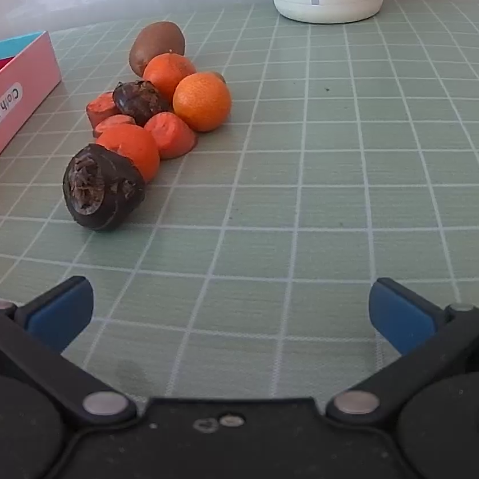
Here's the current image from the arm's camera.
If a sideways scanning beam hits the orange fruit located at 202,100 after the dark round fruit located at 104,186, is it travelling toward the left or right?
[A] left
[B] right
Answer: B
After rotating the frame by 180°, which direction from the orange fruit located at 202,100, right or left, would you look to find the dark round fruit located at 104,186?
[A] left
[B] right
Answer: B
